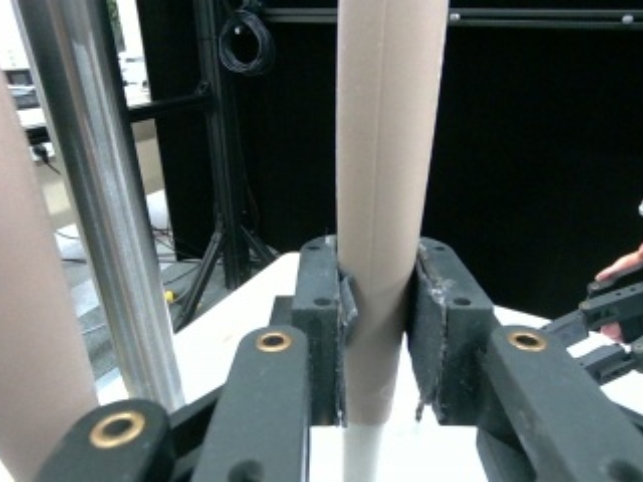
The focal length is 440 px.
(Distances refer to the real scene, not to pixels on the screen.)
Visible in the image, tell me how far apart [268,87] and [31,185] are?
1462 mm

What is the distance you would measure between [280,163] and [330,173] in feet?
0.655

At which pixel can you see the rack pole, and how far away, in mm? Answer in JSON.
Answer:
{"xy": [101, 201], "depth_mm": 113}

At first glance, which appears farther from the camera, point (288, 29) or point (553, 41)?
point (288, 29)

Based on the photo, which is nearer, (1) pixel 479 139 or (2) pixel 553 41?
(2) pixel 553 41

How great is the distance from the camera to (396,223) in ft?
0.282

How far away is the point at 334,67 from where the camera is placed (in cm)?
129.5

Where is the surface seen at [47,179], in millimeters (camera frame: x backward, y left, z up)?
(-1519, 938, 210)

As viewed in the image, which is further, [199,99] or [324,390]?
[199,99]

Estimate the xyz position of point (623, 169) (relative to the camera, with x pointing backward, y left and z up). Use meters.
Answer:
(-1.041, -0.745, 0.176)

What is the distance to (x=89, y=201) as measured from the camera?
0.369ft

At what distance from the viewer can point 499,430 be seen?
6.9cm

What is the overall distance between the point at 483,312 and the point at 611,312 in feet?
0.991

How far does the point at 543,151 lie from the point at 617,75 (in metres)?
0.230

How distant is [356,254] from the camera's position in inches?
3.55

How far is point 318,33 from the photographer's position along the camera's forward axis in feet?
4.178

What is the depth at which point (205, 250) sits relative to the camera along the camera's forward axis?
1.742m

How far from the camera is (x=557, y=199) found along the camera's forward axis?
3.760 feet
